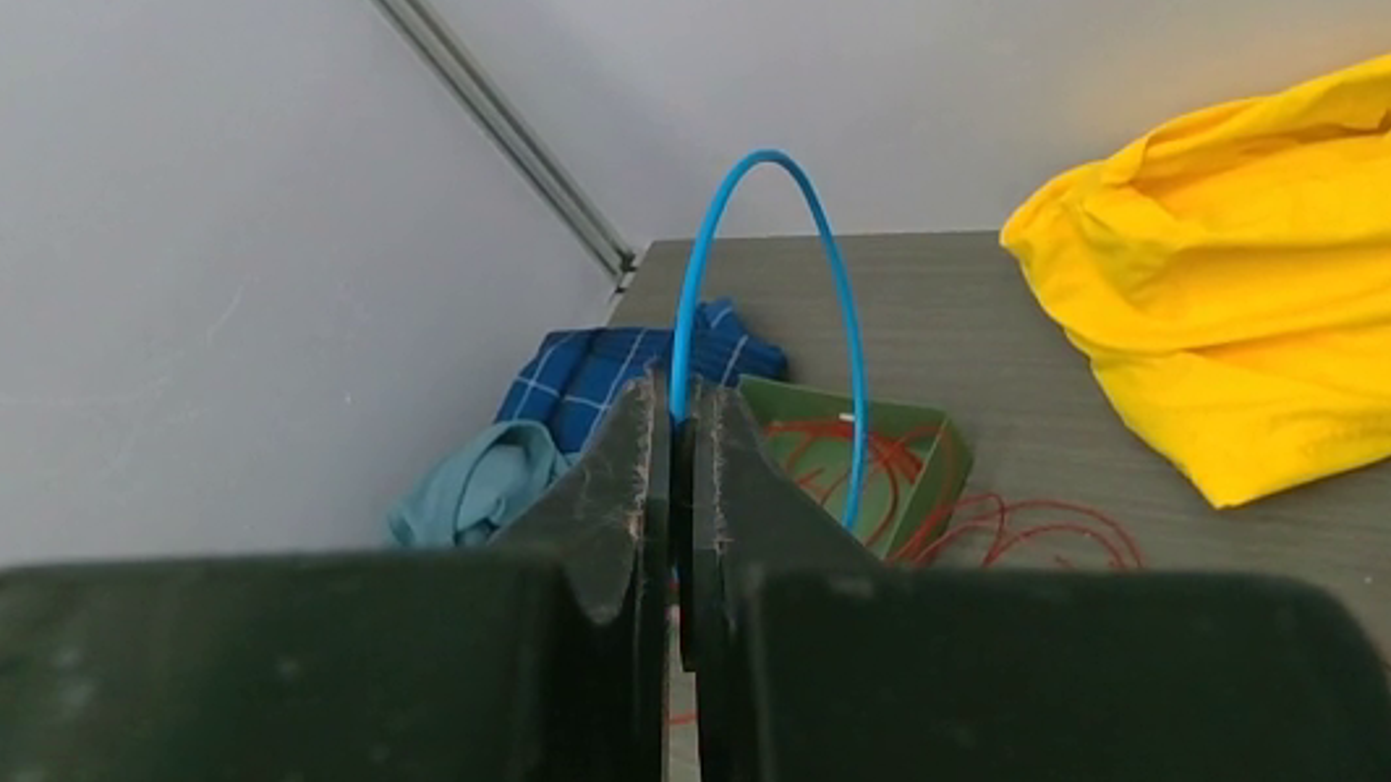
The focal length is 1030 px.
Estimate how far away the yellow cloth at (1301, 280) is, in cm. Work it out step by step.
Actual size ≈ 22.0 cm
Opposite edges: (1242, 103), (1363, 465)
Size in pixels = √((1363 - 1242)² + (465 - 103)²) = 382 px
Distance = focal length · actual size / size in pixels = 1030 · 22.0 / 382 = 59.3 cm
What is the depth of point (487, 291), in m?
1.013
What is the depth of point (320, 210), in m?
0.873
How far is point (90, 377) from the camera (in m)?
0.733
